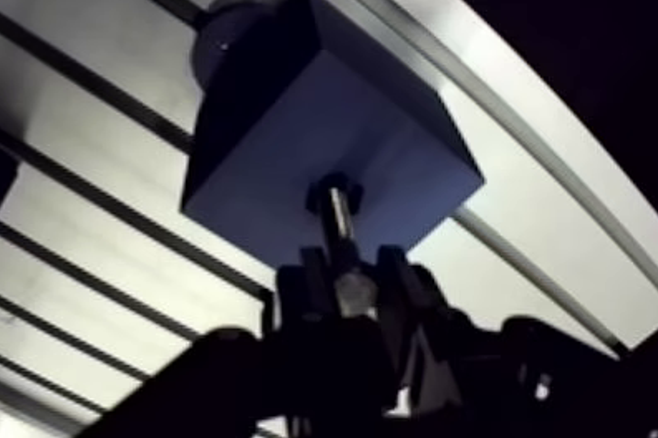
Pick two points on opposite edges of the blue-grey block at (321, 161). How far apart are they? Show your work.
Physical span ≈ 10.0 cm
Opposite edges: (215, 75), (418, 240)
Span in the image = sqrt((418 - 215)^2 + (240 - 75)^2) = 262 px
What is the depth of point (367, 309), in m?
0.170
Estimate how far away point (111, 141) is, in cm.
28.1
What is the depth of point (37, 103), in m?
0.270
